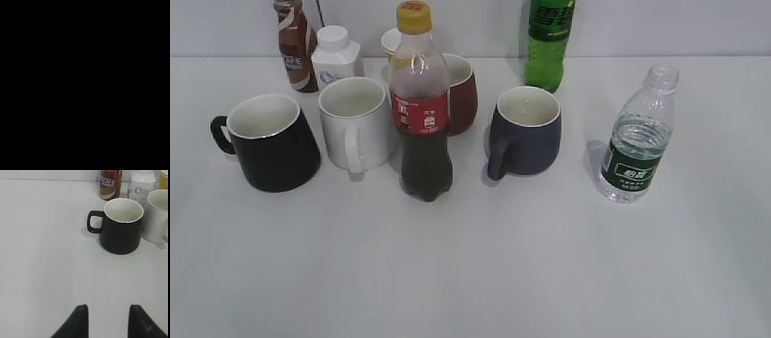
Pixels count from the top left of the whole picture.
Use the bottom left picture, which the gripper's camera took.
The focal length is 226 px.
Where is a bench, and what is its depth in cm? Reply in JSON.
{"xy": [24, 250], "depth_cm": 47.4}
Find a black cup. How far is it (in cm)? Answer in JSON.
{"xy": [119, 225], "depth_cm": 41.9}
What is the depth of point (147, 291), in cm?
42.3
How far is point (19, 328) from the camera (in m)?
0.361
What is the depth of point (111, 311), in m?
0.389
